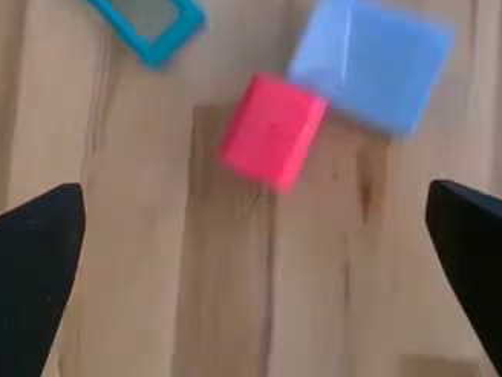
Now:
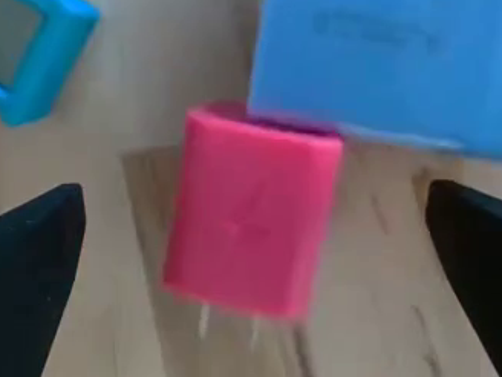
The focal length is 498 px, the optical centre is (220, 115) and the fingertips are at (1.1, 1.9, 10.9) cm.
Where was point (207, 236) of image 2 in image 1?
[247, 134]
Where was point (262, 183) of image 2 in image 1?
[282, 114]
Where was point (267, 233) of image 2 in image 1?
[278, 139]
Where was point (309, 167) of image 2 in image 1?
[307, 113]
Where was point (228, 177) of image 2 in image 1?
[267, 107]
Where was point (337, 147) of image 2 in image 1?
[323, 107]
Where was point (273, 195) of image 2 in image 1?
[286, 121]
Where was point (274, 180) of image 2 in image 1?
[289, 114]
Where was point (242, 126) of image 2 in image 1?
[281, 84]
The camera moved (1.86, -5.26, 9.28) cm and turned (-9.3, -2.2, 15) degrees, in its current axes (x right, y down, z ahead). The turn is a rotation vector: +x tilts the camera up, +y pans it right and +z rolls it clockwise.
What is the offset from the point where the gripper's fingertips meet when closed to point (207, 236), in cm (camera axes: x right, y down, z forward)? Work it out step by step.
Same point in image 1: (247, 134)
Lens distortion: small
Without the rotation = (247, 134) rotated by (9.3, 2.2, -15) degrees = (260, 43)
Disparity in y = 43 − 236 = -193 px
Pixels from centre = 43 − 115 = -72 px
Depth = (focal length × move down − pixels from centre × move ahead) ÷ disparity = (498 × (-5.26) − (-72) × 9.28) ÷ (-193) = (-2619.48 − (-668.16)) ÷ (-193) = -1951.32 ÷ (-193) = 10.1 cm
Right of the camera = (x − centre x) × depth ÷ focal length = (207 − 220) × 10.1 ÷ 498 = -0.3 cm
Down from the camera = (y − centre y) × depth ÷ focal length = (236 − 115) × 10.1 ÷ 498 = 2.5 cm
From the fingertips = (right, down, depth) − fingertips = (-0.3, 2.5, 10.1) − (1.1, 1.9, 10.9) = (-1.4, 0.6, -0.8) cm
Would closing now pinch that exact spot? yes
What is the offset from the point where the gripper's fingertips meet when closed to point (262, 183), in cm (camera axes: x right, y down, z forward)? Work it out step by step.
Same point in image 1: (282, 114)
Lens distortion: small
Without the rotation = (282, 114) rotated by (9.3, 2.2, -15) degrees = (289, 14)
Disparity in y = 14 − 183 = -169 px
Pixels from centre = 14 − 115 = -101 px
Depth = (focal length × move down − pixels from centre × move ahead) ÷ disparity = (498 × (-5.26) − (-101) × 9.28) ÷ (-169) = (-2619.48 − (-937.28)) ÷ (-169) = -1682.2 ÷ (-169) = 10.0 cm
Right of the camera = (x − centre x) × depth ÷ focal length = (262 − 220) × 10.0 ÷ 498 = 0.8 cm
Down from the camera = (y − centre y) × depth ÷ focal length = (183 − 115) × 10.0 ÷ 498 = 1.4 cm
From the fingertips = (right, down, depth) − fingertips = (0.8, 1.4, 10.0) − (1.1, 1.9, 10.9) = (-0.3, -0.5, -0.9) cm
Would closing now pinch that exact spot? yes
